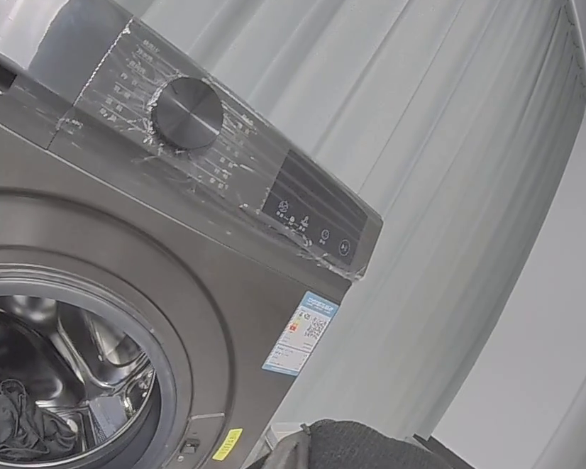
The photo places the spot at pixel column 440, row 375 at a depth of 6.5 feet.
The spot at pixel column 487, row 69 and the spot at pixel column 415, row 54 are 1.7 feet apart.
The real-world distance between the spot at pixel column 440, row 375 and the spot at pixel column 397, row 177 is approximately 4.4 feet.
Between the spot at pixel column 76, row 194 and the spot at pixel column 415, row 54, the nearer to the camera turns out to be the spot at pixel column 76, row 194.
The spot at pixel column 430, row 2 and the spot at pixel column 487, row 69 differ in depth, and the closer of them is the spot at pixel column 430, row 2.
